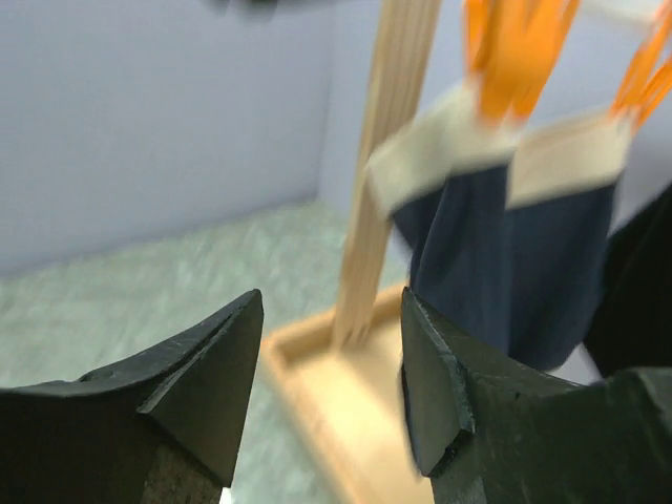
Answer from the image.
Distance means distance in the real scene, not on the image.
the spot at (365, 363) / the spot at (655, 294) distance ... 0.303 metres
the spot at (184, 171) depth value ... 0.640 metres
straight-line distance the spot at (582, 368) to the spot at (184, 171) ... 0.605 metres
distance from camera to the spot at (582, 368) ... 0.463 metres
